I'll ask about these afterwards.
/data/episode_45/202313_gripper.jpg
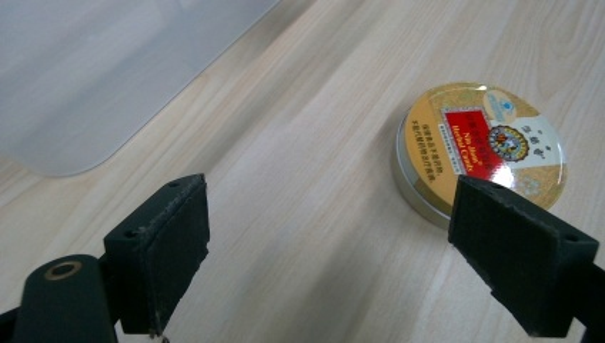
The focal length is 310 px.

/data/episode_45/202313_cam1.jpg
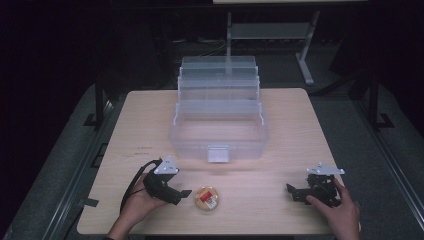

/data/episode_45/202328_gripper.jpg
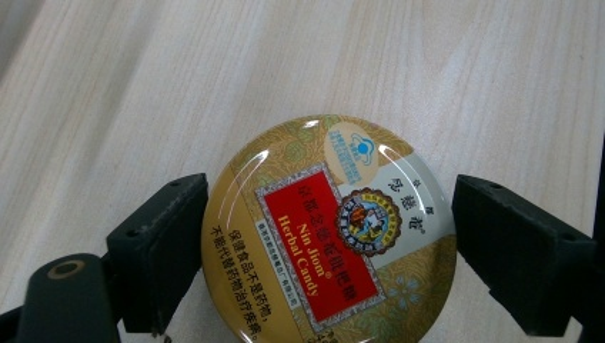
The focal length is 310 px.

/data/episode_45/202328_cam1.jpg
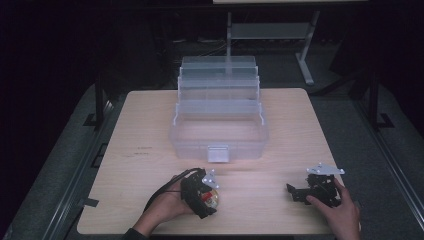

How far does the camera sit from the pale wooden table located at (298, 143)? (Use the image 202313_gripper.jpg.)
16.0 centimeters from the camera.
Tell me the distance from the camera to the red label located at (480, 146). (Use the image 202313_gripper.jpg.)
Maybe 13.5 centimeters.
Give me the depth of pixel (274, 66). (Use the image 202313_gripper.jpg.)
It's 18.1 centimeters away.
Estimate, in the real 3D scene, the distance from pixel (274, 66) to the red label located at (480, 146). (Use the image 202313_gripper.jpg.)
Estimated: 11.6 centimeters.
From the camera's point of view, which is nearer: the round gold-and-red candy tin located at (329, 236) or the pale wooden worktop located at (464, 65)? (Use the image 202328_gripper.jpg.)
The round gold-and-red candy tin is nearer.
